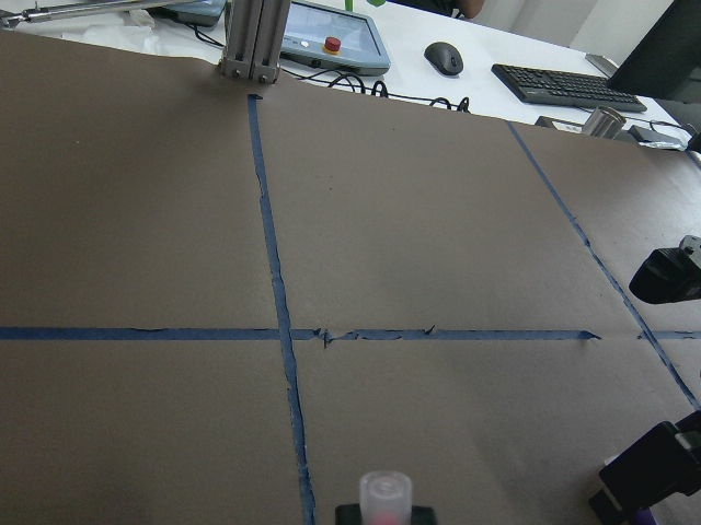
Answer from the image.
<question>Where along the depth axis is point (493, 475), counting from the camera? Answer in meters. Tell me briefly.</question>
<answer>Looking through the camera, point (493, 475) is about 0.372 m away.</answer>
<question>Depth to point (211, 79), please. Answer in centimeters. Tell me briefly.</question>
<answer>The distance from the camera to point (211, 79) is 61.2 cm.</answer>
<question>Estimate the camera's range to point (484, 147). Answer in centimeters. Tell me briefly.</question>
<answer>From the viewpoint of this photo, point (484, 147) is 71.1 cm away.</answer>
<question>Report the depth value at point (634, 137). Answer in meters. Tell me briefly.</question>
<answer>The depth of point (634, 137) is 1.103 m.</answer>
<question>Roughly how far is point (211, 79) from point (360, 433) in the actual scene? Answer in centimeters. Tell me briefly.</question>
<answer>Point (211, 79) and point (360, 433) sit about 46.0 cm from each other.</answer>
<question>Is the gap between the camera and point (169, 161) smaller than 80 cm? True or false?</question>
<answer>True</answer>
